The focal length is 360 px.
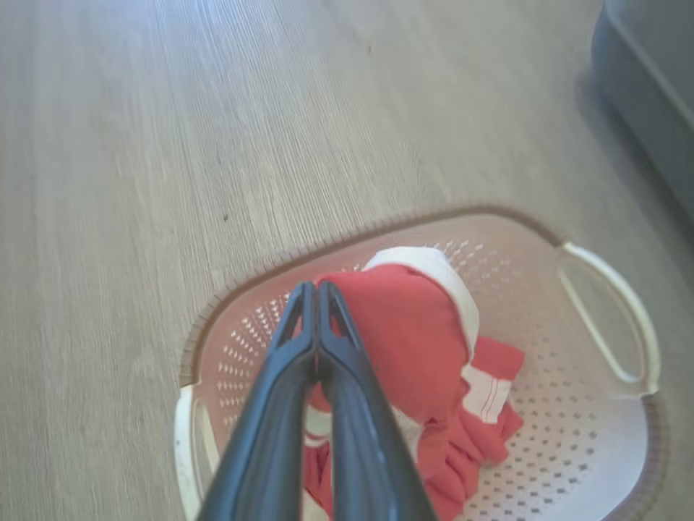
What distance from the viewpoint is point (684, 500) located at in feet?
1.227

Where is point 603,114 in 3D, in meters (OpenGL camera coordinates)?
(0.393, 0.223, -0.541)

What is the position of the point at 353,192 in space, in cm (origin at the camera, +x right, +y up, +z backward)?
(0.8, 8.8, -45.1)

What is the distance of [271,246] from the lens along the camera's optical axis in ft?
1.360

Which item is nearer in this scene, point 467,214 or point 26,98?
point 467,214

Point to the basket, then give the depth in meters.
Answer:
(590, 448), 0.273 meters

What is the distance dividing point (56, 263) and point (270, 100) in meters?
0.339

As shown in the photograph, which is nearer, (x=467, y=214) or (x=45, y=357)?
(x=467, y=214)

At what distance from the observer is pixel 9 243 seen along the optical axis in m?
0.380

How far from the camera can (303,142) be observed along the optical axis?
468mm

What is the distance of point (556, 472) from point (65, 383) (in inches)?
18.08

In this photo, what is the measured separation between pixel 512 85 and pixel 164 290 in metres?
0.573

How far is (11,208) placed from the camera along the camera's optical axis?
1.291 feet

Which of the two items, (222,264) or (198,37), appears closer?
(222,264)

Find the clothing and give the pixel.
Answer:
[417,341]

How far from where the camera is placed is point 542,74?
0.558m

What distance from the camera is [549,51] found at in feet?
1.894

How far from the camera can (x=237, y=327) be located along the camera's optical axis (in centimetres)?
25.6

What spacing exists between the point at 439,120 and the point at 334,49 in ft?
0.649
